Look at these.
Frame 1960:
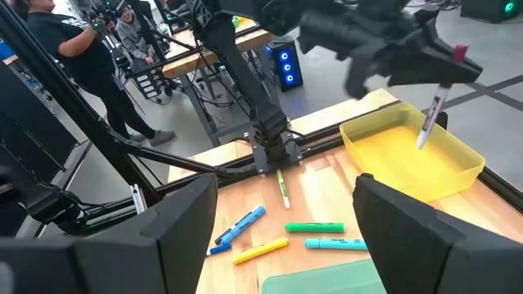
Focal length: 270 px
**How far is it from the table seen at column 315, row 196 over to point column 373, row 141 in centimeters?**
23

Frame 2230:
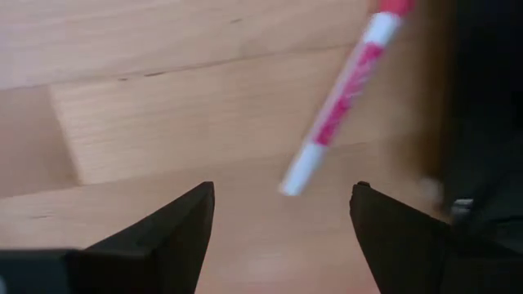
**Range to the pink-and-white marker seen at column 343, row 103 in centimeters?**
11

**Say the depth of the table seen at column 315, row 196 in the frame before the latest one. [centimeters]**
62

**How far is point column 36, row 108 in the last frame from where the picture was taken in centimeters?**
11

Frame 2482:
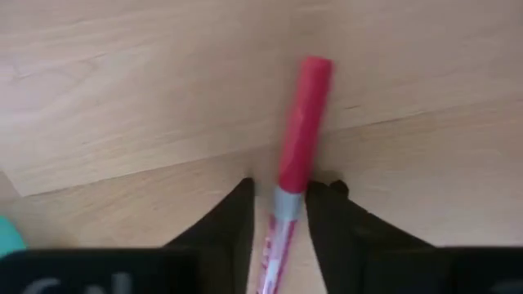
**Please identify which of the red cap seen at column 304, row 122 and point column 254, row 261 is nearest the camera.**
red cap seen at column 304, row 122

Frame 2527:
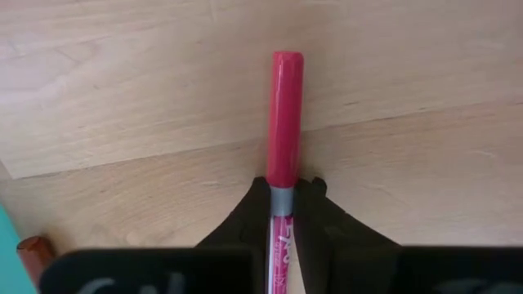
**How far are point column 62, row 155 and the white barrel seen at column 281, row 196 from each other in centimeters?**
8

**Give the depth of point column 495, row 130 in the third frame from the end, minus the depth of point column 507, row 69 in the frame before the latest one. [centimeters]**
3

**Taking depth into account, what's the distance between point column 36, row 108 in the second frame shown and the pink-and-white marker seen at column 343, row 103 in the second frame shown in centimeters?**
13

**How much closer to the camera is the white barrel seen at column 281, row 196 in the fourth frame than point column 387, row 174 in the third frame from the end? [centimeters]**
4

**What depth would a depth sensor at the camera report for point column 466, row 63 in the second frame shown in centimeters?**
10

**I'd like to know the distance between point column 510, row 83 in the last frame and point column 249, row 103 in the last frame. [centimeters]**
7

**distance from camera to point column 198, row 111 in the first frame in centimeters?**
196

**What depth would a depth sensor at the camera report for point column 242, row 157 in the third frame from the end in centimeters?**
12

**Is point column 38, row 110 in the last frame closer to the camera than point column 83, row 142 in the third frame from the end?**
yes

